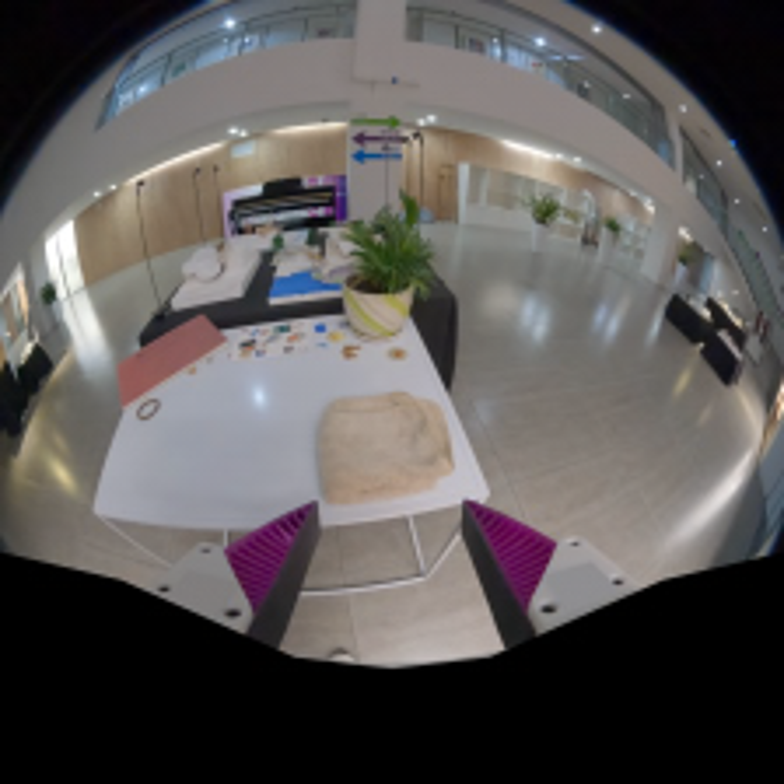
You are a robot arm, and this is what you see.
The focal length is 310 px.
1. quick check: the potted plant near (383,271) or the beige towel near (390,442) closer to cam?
The beige towel is closest.
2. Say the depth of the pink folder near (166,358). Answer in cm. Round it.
It's roughly 70 centimetres from the lens.
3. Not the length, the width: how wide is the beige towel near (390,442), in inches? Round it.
About 9 inches.
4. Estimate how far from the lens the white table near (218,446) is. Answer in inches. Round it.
Depth: 21 inches.
